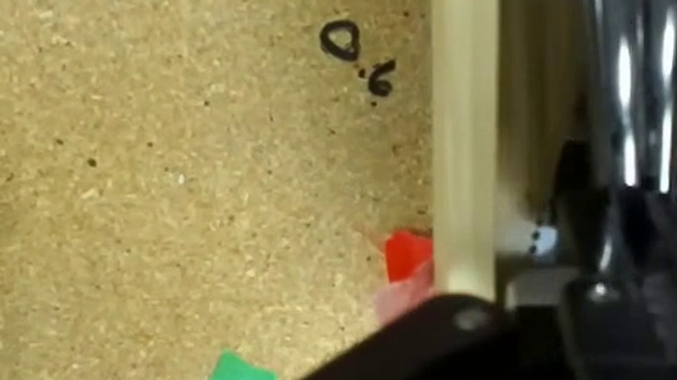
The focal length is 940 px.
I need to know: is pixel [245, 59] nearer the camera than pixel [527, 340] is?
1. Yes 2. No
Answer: 2
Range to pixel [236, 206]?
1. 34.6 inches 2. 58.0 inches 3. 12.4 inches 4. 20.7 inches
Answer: 3
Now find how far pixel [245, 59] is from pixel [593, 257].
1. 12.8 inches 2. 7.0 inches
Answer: 2
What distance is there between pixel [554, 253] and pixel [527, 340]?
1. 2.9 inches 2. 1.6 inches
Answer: 2
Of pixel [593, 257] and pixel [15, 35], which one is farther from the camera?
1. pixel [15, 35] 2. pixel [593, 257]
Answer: 1
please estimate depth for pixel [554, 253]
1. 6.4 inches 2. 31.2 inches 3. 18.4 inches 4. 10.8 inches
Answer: 1
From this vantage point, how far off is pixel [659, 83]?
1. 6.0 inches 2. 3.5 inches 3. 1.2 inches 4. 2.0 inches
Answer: 1
